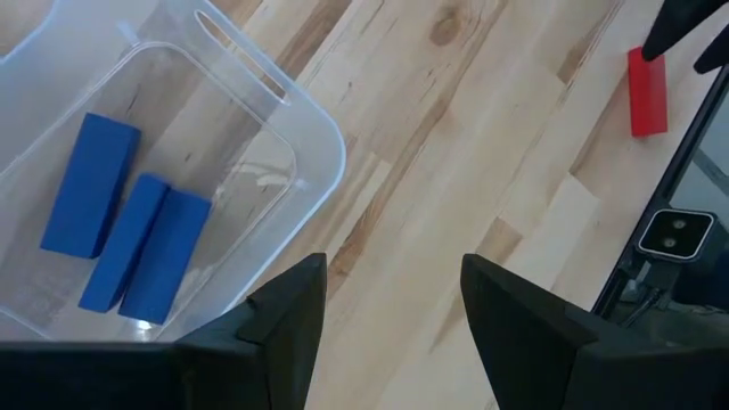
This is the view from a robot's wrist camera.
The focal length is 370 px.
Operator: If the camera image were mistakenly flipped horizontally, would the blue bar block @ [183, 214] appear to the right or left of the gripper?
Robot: right
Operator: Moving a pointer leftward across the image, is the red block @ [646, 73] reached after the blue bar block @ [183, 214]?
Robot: no
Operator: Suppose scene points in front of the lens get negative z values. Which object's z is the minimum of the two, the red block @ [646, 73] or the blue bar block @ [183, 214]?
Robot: the red block
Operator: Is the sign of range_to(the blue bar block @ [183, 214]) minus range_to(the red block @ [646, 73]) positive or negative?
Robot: negative
